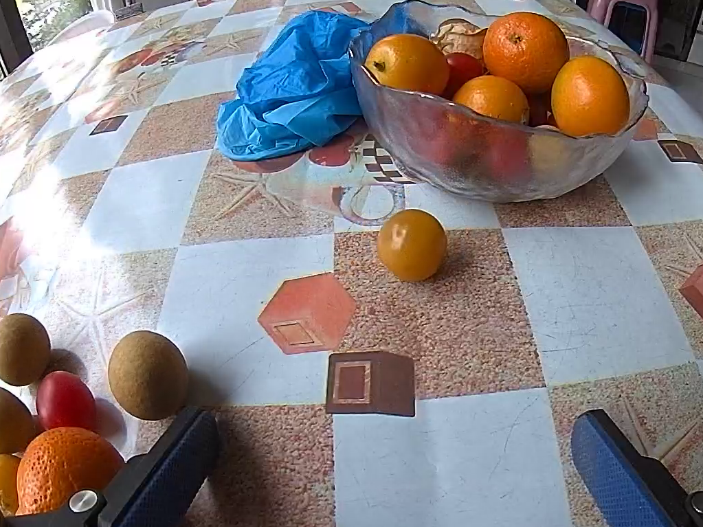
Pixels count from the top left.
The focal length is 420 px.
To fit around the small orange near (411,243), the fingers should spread 0.9 inches.
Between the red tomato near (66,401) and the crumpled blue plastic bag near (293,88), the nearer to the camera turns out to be the red tomato.
